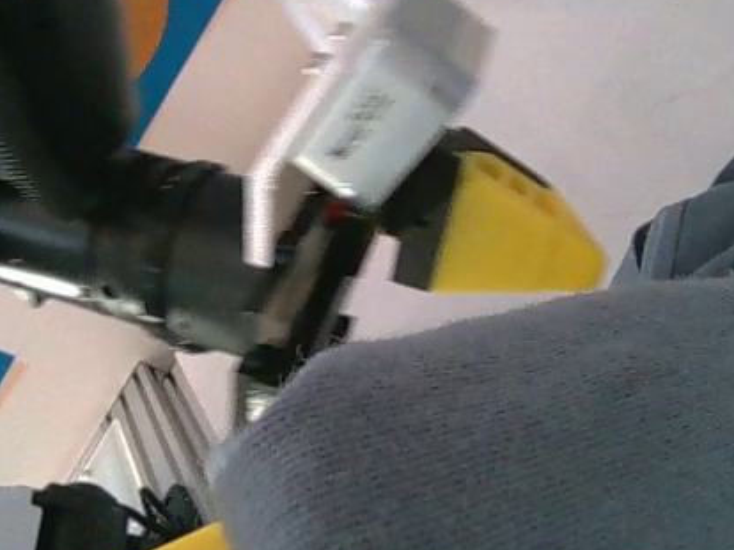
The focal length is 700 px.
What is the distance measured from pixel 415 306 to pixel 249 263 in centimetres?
28.9

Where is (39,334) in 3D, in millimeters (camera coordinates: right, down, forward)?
(-340, 62, 696)

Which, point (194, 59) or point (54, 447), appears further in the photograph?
point (54, 447)

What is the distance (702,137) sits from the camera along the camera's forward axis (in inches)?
14.78

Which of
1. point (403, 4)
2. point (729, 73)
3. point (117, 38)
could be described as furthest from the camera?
point (729, 73)

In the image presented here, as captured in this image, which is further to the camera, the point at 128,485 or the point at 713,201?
the point at 128,485

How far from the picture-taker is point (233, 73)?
0.698 m

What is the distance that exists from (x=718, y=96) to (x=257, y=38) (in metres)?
0.458

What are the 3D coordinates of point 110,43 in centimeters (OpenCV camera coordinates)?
(-6.6, -6.0, 17.5)

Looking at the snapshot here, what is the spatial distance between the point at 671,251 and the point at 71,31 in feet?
0.857

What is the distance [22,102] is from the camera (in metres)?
0.165

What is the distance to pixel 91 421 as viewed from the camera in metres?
0.763

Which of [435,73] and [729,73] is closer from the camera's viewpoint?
[435,73]

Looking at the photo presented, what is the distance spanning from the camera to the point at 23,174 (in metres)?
0.180

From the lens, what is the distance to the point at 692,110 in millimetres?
388

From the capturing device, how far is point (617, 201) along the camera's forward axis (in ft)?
1.303

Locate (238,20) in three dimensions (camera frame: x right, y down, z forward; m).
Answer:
(-0.128, -0.252, 0.684)

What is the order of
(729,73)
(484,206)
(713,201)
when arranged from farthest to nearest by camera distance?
1. (729,73)
2. (713,201)
3. (484,206)

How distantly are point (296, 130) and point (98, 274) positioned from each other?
0.265ft

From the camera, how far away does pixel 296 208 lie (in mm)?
194

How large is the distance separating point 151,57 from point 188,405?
336 millimetres

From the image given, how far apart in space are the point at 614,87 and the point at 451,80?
314mm

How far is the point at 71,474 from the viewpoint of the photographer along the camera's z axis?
2.489ft
